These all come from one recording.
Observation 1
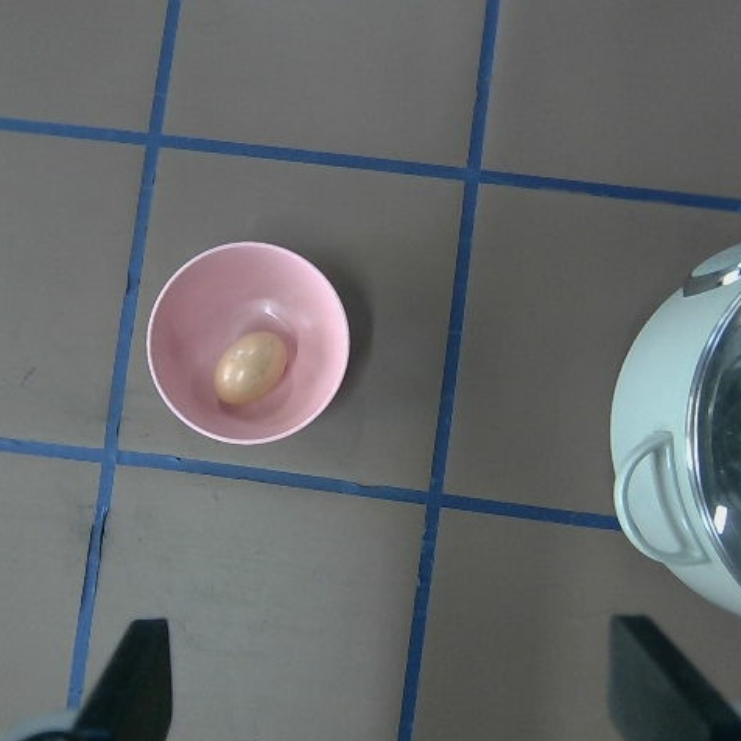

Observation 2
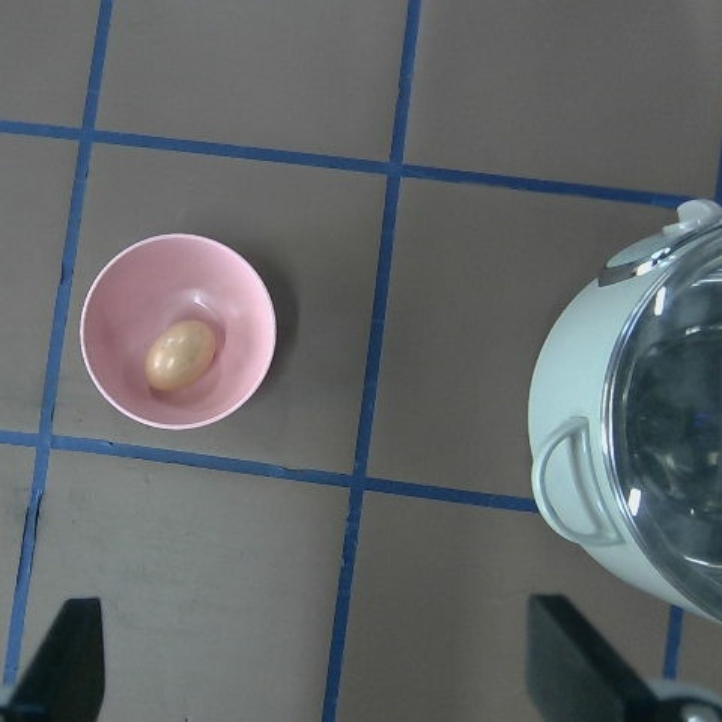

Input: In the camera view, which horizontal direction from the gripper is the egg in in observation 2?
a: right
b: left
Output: b
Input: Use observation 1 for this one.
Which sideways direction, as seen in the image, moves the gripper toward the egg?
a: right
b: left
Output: b
